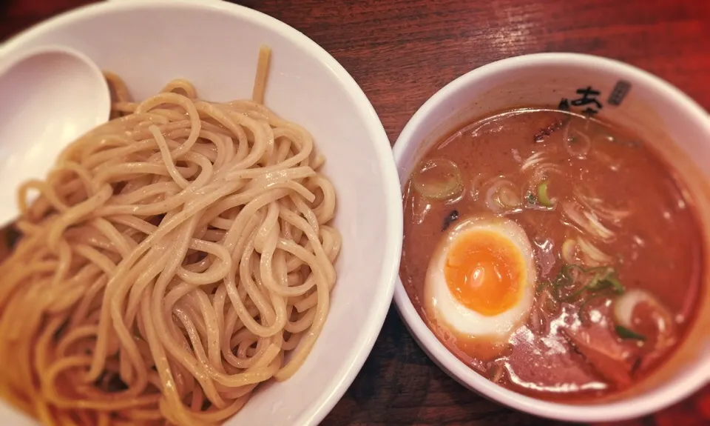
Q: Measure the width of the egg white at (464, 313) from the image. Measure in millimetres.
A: 42 millimetres wide.
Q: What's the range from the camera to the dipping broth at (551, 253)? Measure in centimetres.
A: It's about 22.5 centimetres away.
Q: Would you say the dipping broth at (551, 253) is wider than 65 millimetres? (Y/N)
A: Y.
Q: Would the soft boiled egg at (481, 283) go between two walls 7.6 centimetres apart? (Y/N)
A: Y.
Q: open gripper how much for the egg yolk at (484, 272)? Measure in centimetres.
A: 3.1 centimetres, roughly.
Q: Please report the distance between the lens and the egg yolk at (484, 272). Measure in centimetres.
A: Close to 22.7 centimetres.
